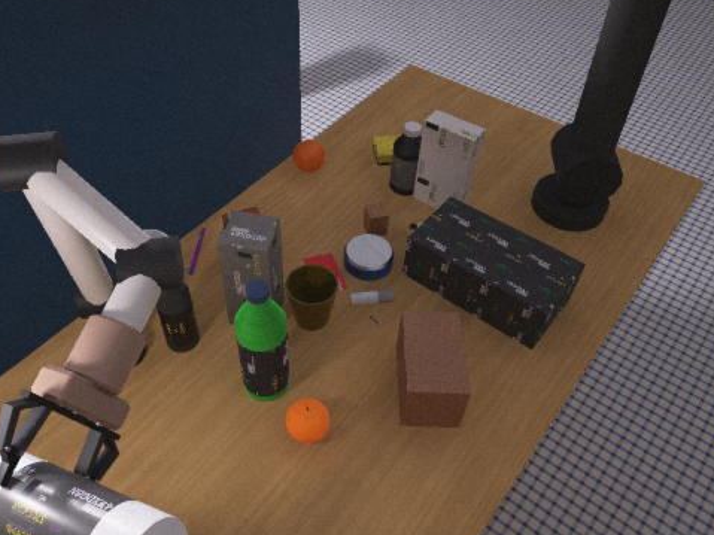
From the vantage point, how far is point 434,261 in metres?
1.051

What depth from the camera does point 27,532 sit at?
1.625 ft

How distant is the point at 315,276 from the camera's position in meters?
1.032

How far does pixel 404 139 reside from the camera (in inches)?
46.47

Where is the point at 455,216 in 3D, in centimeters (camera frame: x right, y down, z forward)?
(16.1, -8.4, 109.3)

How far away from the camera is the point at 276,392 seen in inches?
36.84

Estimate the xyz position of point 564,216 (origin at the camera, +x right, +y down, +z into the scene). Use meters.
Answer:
(0.365, -0.090, 1.189)

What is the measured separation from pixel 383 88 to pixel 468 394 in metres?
0.856

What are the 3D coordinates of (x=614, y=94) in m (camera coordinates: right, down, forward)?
(0.390, -0.264, 1.025)

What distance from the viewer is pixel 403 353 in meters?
0.923

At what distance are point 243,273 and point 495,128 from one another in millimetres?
727

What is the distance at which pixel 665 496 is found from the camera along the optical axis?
1857 millimetres

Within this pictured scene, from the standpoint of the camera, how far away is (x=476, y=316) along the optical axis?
3.508ft

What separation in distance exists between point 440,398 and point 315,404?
0.551 ft

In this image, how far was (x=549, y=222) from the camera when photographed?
1213mm
